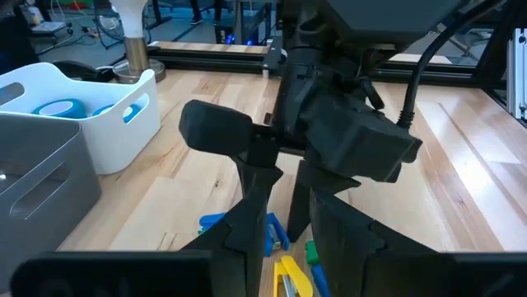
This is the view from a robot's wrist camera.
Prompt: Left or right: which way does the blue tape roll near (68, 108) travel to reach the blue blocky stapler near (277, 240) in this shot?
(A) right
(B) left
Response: (A)

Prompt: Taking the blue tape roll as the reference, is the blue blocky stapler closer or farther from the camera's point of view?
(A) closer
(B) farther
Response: (A)

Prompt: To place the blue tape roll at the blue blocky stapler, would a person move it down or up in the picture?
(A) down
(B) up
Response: (A)

